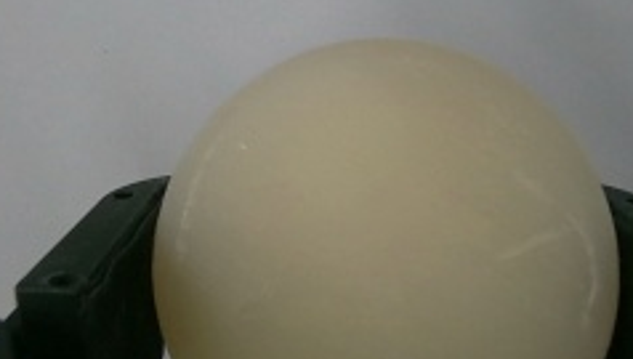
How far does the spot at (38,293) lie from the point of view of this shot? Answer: 6.2 cm
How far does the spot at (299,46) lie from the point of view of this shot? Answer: 11.4 cm
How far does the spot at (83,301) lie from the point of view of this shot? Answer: 6.3 cm
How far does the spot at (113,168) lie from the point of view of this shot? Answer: 11.4 cm
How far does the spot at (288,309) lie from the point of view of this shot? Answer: 6.9 cm
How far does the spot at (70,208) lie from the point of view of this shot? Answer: 11.4 cm
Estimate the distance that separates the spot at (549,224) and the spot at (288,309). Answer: 3.3 cm
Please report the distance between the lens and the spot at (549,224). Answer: 7.1 cm
